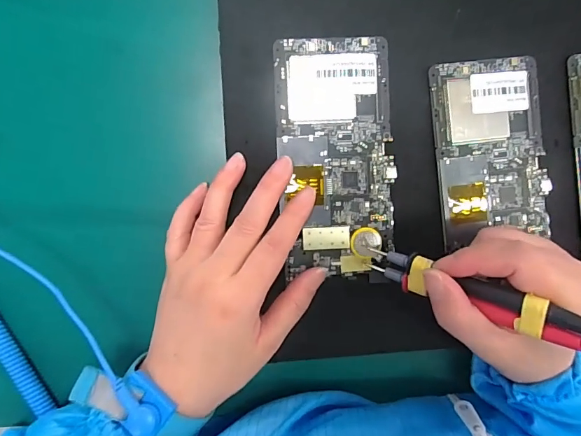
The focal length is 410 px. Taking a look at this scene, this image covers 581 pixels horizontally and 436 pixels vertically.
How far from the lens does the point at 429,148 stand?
0.859 feet

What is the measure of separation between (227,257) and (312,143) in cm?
8.6

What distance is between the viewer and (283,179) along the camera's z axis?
246mm

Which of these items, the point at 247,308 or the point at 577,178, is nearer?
the point at 247,308

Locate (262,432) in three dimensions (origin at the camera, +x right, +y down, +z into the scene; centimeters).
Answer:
(-1.5, 12.8, 25.8)

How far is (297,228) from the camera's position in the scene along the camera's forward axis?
0.804 ft

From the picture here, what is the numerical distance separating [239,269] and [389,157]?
4.59 inches

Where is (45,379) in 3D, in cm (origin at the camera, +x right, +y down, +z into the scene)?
(-16.0, 10.5, 29.3)

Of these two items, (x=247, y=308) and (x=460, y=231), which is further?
(x=460, y=231)

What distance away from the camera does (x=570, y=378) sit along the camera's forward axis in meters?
0.220

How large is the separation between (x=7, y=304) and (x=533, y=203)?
0.357 meters

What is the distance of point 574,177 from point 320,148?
0.177m

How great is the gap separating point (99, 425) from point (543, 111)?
342mm

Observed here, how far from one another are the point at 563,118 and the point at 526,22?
7.0 centimetres

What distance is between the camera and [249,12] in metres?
0.250

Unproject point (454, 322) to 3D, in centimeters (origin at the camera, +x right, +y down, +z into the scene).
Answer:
(8.6, 5.3, 20.9)

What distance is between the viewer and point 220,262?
0.243m

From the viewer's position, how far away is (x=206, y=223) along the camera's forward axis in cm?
25.1

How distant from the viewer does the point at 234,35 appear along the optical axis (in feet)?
0.825

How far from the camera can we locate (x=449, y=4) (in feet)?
0.821
